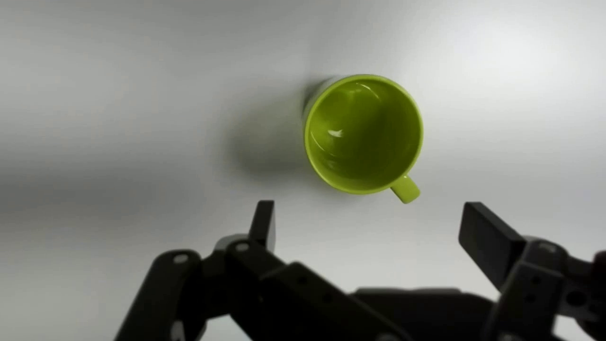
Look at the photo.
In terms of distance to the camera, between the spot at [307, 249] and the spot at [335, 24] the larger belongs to the spot at [307, 249].
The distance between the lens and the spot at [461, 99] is 33.6 cm.
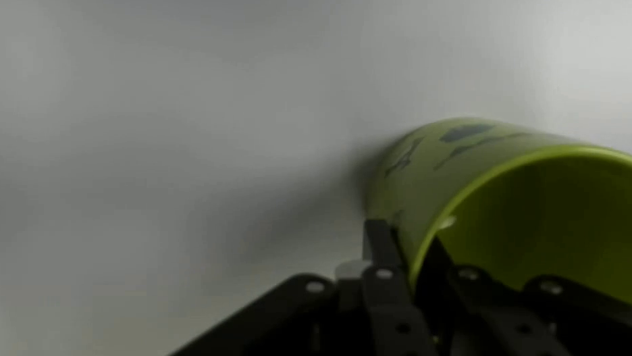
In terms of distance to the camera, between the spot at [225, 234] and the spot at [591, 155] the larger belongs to the spot at [225, 234].
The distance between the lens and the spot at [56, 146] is 22.3 cm.
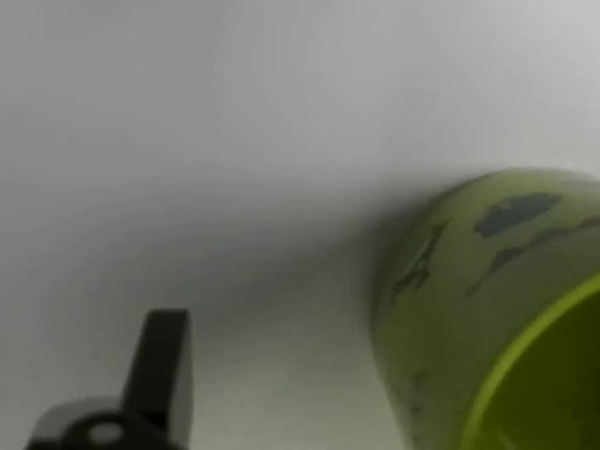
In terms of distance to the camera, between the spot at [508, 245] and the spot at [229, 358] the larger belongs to the spot at [229, 358].
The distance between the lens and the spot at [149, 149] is 22.8 cm.
